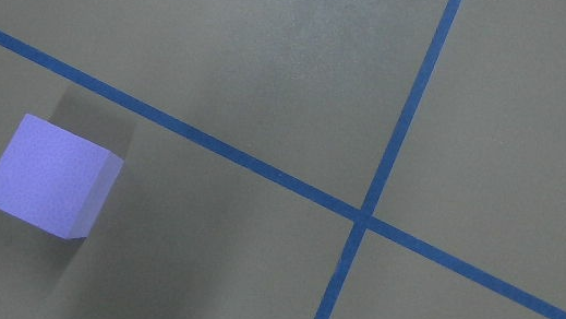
* **the purple block at (53,178) width estimate (cm):** 7.6
* **the purple block at (53,178) camera range (cm):** 31.7
